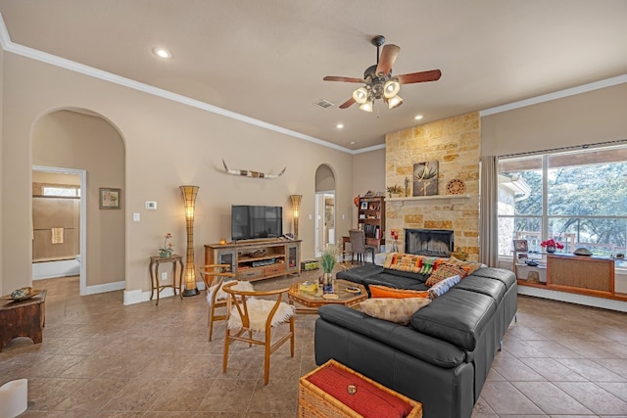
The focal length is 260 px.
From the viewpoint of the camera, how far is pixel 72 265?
5523 millimetres

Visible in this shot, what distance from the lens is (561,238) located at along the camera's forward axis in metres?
4.29

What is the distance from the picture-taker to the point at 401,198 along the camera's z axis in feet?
19.2

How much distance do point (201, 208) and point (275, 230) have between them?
60.3 inches

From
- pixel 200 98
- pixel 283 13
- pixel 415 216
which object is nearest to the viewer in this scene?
pixel 283 13

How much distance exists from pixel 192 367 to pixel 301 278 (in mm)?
3211

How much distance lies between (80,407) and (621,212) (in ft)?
21.9

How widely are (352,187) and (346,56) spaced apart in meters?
4.90

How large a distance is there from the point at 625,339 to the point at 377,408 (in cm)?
354

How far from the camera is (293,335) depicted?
239 cm

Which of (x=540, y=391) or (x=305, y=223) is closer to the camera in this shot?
(x=540, y=391)

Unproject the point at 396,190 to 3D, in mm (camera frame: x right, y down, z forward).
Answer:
(1939, -436, 5996)

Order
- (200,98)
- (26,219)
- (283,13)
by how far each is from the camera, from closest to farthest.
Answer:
(283,13) → (26,219) → (200,98)

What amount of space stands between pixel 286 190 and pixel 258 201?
0.81m

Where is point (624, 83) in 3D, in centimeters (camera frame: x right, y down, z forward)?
(448, -181, 369)

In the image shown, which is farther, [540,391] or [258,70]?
[258,70]

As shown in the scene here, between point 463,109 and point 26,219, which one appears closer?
point 26,219

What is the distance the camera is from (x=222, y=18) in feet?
8.36

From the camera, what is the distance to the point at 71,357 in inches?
94.8

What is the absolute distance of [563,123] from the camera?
4160 millimetres

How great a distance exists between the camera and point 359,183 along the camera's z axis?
25.3 ft

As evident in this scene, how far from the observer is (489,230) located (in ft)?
15.5

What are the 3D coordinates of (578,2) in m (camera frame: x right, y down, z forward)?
(2.43, -1.89, 2.34)
